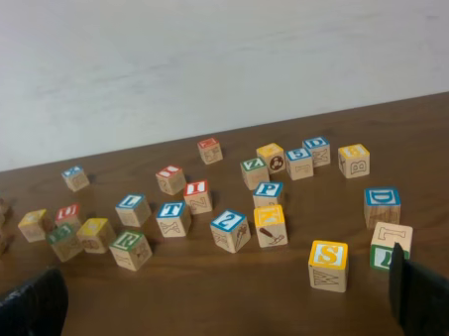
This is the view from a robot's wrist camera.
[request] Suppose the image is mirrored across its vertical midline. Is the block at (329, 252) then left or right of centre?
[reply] left
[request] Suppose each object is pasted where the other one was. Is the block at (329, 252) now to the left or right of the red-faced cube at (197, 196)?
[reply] left
